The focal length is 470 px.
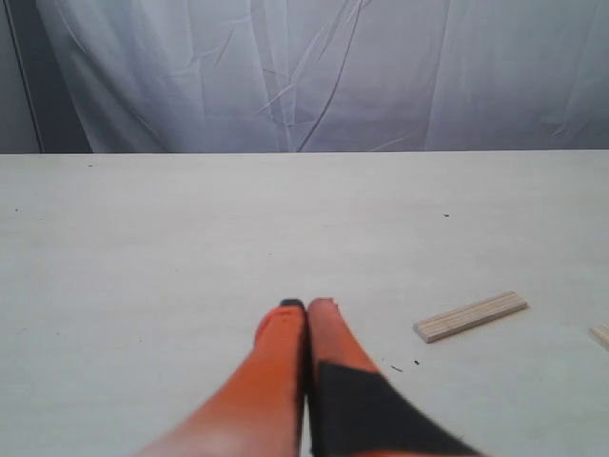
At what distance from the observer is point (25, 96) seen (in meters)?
0.864

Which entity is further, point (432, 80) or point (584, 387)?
point (432, 80)

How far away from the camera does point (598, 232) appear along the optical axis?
1.765 ft

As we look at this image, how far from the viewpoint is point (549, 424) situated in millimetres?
316

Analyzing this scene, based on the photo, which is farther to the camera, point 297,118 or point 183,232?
point 297,118

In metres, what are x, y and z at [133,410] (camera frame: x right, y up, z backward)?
(-0.112, -0.134, -0.312)

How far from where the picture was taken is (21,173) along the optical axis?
0.600 m

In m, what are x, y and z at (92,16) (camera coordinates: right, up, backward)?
(-0.333, 0.302, -0.750)

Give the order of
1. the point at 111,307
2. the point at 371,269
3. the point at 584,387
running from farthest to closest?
the point at 371,269 → the point at 111,307 → the point at 584,387

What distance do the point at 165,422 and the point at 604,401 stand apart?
30.4 cm

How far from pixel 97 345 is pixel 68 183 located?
292 millimetres

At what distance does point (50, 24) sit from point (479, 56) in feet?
2.327

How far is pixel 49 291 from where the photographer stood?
41.0 centimetres

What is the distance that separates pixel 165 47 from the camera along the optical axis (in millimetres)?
748

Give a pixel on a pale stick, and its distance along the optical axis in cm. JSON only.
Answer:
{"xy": [471, 317], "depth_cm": 39.8}

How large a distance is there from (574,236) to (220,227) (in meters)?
0.394

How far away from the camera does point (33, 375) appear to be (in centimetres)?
33.3

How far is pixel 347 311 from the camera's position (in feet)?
1.324

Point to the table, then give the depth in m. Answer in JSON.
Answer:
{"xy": [143, 286], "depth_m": 0.421}
